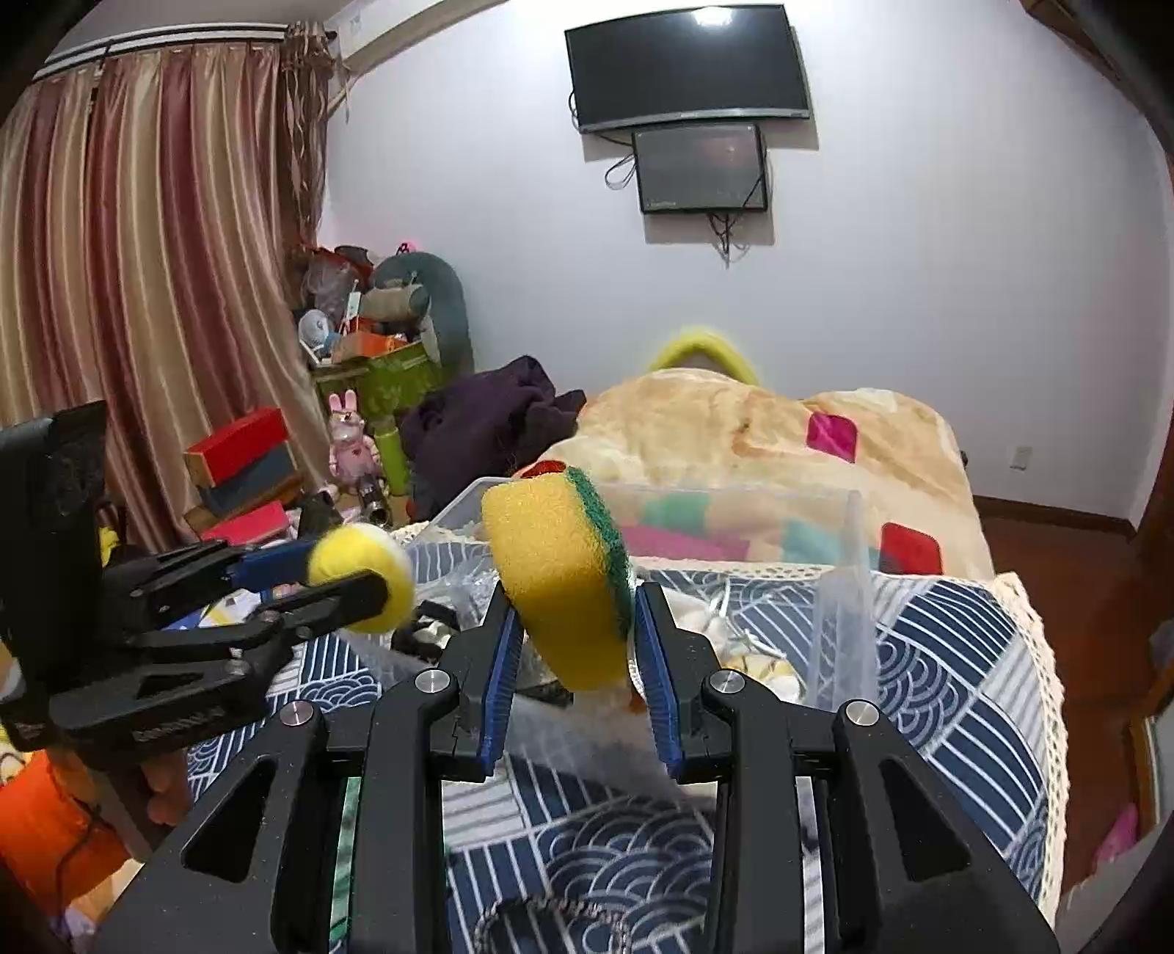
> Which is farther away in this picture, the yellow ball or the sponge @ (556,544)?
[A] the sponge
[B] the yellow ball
B
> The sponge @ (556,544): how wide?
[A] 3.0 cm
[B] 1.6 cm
A
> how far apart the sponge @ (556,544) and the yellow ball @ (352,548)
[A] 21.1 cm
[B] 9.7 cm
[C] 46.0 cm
B
